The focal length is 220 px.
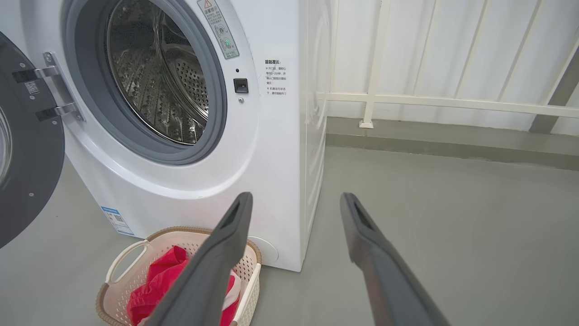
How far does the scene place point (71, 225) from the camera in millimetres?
792

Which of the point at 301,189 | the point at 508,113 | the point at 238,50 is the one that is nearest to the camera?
the point at 238,50

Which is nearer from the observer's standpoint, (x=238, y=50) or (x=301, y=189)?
(x=238, y=50)

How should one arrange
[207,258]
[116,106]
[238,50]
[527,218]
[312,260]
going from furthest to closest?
1. [527,218]
2. [312,260]
3. [116,106]
4. [238,50]
5. [207,258]

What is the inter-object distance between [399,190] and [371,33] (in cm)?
76.9

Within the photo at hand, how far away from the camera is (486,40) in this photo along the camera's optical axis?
3.046 ft

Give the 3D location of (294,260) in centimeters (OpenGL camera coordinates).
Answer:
(1.5, -19.4, -55.6)

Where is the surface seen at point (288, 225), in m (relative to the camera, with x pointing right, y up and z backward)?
(0.000, -0.094, -0.487)

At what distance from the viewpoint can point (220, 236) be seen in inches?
3.20

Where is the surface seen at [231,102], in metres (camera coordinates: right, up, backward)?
(-0.097, 0.138, -0.377)

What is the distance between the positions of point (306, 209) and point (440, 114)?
116.5 centimetres

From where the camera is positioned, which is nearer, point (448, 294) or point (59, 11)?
point (59, 11)

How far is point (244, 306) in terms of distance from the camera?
38.7cm

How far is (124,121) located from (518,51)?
4.946 feet

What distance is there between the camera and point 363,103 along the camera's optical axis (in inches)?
49.51

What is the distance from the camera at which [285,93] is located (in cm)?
32.7

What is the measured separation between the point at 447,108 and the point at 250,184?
129.8 cm

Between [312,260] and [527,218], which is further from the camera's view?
[527,218]

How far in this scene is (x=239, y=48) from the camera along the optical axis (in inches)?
12.81

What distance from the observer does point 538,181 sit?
896 millimetres

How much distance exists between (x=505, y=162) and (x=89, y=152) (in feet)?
5.228

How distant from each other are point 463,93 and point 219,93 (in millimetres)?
1241

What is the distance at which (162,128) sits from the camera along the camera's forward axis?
0.715 metres
